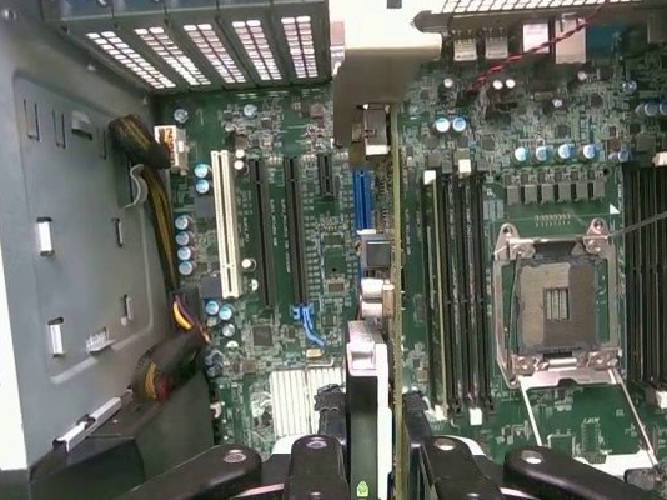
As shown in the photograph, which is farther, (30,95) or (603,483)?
(30,95)

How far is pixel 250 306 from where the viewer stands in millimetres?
303

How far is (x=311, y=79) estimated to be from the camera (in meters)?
0.29

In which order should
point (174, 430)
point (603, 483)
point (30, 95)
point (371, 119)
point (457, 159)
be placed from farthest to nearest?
point (457, 159) > point (174, 430) > point (30, 95) > point (371, 119) > point (603, 483)

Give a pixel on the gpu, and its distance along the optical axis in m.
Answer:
(365,386), 0.131 m

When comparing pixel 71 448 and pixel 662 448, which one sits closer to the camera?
pixel 71 448

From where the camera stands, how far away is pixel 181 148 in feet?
0.92

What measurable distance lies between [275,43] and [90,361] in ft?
0.53

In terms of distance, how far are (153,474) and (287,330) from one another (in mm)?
120

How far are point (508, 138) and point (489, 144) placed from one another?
13mm

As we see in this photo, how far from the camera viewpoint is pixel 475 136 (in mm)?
296

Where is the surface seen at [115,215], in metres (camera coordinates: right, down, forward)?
(-0.107, -0.017, 0.243)

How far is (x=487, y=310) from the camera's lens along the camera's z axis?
0.30 m

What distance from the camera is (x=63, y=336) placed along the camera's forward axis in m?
0.19

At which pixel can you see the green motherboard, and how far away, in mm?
[281, 265], 301 mm

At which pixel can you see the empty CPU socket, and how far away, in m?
(555, 305), 0.299 m

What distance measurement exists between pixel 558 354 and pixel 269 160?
213 millimetres

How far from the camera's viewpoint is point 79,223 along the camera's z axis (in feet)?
0.69

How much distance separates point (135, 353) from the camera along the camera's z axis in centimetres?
25.2

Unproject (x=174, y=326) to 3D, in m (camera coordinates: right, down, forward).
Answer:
(-0.091, 0.044, 0.280)
